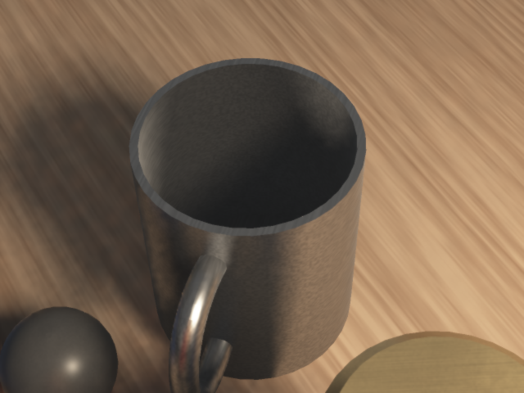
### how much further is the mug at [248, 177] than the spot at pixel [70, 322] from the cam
About 5.5 centimetres

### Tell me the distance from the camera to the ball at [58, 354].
About 34.8 centimetres

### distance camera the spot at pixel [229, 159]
About 40.1 centimetres

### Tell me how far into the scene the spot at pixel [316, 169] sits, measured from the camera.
About 39.2 centimetres

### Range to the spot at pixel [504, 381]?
About 25.0 centimetres

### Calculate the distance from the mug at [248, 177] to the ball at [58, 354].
About 11.0 centimetres

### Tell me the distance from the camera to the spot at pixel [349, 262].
About 36.4 centimetres

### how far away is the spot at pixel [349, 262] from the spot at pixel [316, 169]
About 4.5 centimetres

